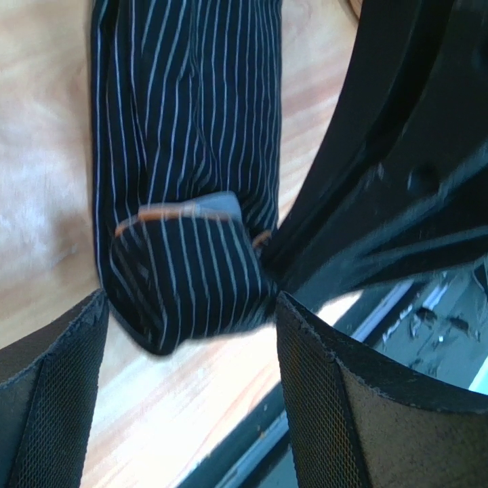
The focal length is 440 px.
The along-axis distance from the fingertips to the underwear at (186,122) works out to 2.8 inches.
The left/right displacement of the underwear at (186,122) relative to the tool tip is 0.1 inches left.
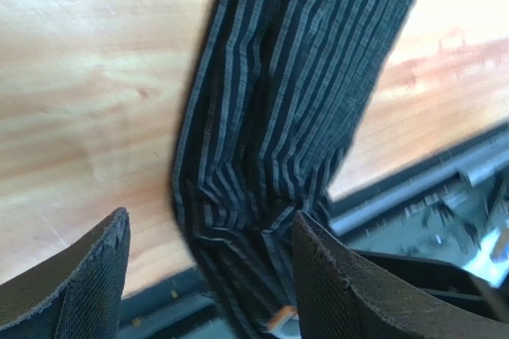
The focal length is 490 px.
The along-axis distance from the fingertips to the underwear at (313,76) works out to 2.6 inches.
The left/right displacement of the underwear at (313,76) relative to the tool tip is 1.5 inches right.
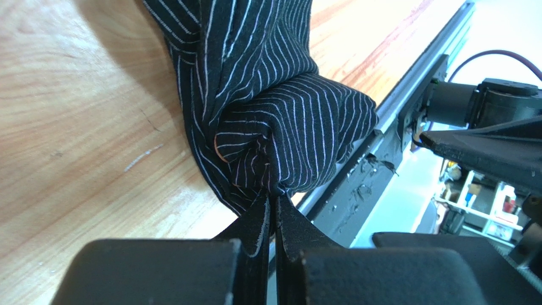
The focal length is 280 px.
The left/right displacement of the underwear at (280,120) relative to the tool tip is 0.1 inches right.
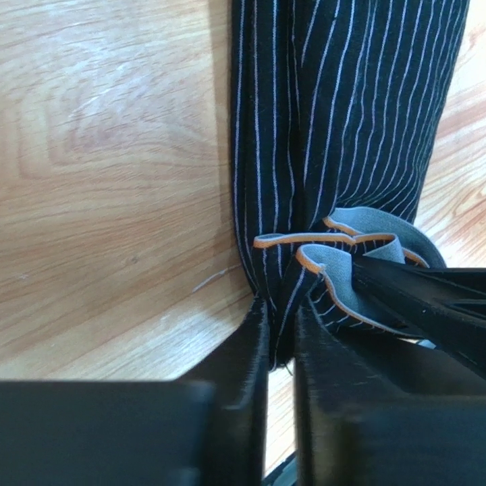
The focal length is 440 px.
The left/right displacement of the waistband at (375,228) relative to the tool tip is 1.3 inches right.
